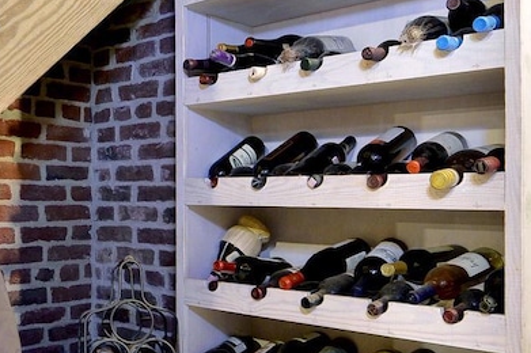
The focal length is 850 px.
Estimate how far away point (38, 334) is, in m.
2.611
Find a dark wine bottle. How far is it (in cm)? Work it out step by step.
Pixel: (326, 262)
Edges: (279, 287), (367, 243)
Size in the image = √((367 − 279)² + (287 − 243)²) = 98 px
Physical size ≈ 22.8 cm
Distance = focal length × physical size ÷ size in the image = 850 × 22.8 ÷ 98 = 197.8 cm
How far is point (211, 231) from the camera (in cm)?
212.7
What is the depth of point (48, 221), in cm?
263.1
